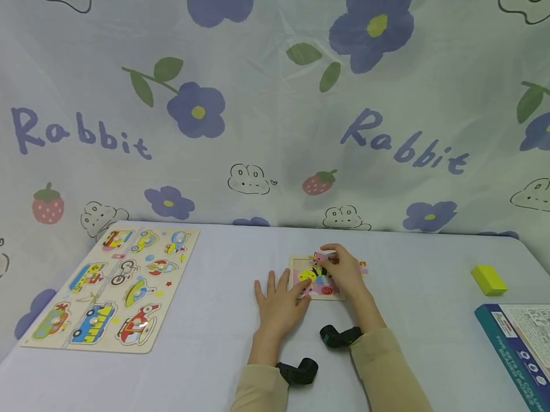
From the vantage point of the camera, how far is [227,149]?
0.519 metres

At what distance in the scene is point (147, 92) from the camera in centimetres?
44.9

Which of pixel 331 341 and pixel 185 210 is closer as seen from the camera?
pixel 331 341

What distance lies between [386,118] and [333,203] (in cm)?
24.0

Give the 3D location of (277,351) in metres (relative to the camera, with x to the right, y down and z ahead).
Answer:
(0.004, 0.249, 0.409)

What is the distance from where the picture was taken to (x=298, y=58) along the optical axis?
37.8 cm

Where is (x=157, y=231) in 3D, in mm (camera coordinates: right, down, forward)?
(-283, 68, 652)

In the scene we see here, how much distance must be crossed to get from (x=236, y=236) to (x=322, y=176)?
10.36 inches

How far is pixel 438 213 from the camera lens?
57.9cm

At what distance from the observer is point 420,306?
490mm

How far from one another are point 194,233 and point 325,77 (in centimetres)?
46.4

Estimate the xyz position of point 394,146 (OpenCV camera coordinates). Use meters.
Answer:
(0.220, -0.122, 0.478)

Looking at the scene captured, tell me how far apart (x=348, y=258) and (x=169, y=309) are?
347 millimetres

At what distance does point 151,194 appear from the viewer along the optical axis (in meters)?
0.629

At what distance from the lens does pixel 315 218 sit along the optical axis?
25.92 inches

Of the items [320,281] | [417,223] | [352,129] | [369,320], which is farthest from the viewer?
[417,223]

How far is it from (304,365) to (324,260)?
20.8 centimetres

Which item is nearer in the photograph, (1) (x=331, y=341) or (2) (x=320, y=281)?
(1) (x=331, y=341)

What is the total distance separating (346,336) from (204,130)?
0.468 metres

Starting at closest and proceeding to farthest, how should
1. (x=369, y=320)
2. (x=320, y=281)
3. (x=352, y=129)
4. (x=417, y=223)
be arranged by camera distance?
(x=369, y=320)
(x=352, y=129)
(x=320, y=281)
(x=417, y=223)

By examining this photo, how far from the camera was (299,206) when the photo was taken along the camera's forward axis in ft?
2.024

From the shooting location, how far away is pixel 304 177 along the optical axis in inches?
21.40

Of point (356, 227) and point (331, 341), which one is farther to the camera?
point (356, 227)
